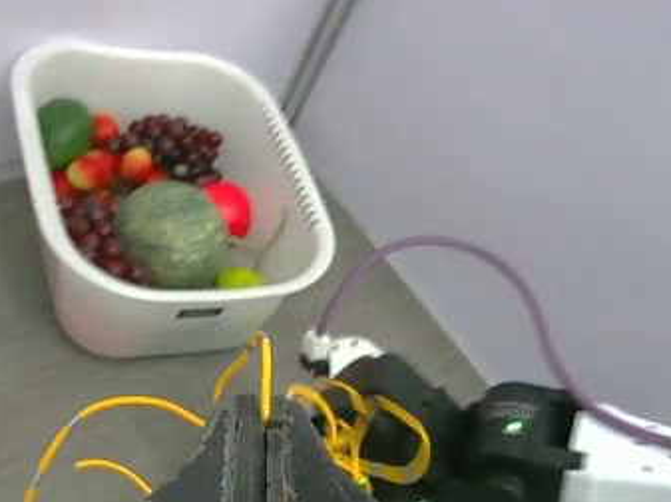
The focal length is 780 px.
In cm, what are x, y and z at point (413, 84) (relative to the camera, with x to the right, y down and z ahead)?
(9.5, -20.5, 100.3)

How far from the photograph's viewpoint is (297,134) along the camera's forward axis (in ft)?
3.844

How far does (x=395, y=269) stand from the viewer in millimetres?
1035

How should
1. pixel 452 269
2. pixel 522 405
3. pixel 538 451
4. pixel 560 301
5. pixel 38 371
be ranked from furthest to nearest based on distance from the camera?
pixel 452 269
pixel 560 301
pixel 38 371
pixel 522 405
pixel 538 451

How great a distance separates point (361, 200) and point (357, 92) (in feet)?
0.480

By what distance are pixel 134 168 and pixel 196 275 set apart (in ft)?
0.526

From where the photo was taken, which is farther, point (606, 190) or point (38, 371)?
point (606, 190)

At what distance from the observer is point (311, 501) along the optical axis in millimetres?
90

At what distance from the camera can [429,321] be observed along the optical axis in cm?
99.5

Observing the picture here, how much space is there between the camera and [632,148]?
2.701ft

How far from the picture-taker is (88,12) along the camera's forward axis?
820 millimetres

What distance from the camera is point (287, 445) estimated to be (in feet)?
0.365

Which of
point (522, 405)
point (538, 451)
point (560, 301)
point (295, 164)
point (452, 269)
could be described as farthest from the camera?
point (452, 269)

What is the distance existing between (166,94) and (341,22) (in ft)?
0.900

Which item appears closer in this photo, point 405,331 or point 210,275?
point 210,275

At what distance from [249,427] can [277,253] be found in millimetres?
737

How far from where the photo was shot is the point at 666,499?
448mm

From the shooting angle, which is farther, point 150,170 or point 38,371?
point 150,170

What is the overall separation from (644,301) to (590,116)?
8.02 inches

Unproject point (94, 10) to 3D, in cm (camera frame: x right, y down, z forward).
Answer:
(-25.2, -25.0, 82.2)

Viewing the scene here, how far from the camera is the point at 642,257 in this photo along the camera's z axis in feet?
2.765

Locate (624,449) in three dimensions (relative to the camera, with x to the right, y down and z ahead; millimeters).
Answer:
(171, 118, 467)

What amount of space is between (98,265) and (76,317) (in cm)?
5.4
